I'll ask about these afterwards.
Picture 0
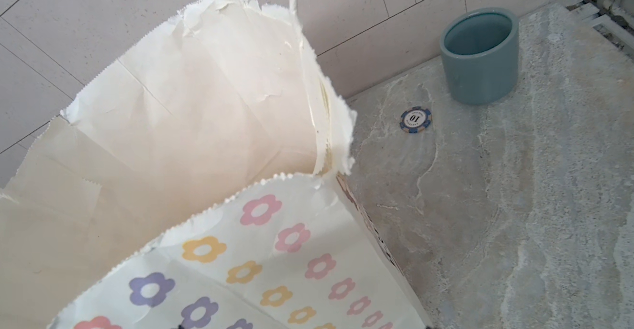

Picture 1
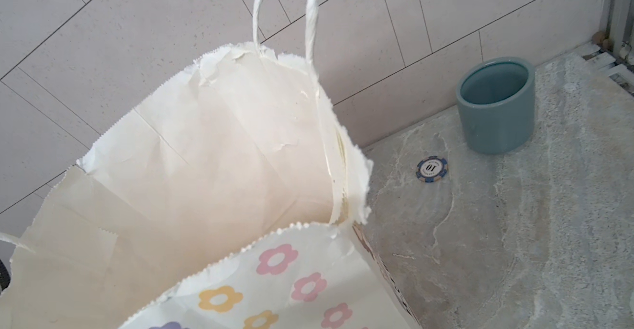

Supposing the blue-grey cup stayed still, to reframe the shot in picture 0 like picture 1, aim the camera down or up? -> up
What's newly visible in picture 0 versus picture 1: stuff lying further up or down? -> down
